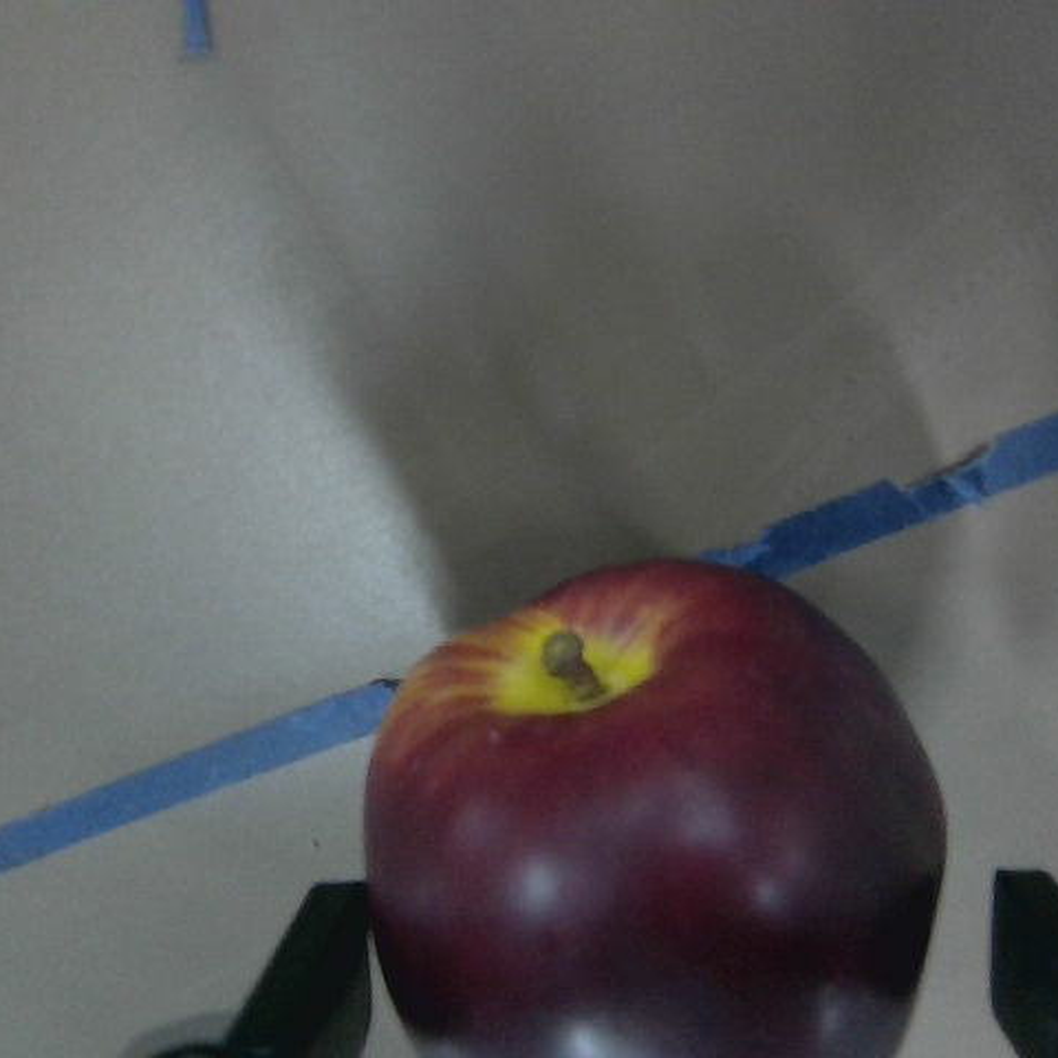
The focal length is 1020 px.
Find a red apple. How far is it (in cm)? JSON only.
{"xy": [653, 821], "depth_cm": 11.4}
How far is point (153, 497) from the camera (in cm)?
16.0
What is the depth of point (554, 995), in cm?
11.3
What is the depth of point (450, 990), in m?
0.120
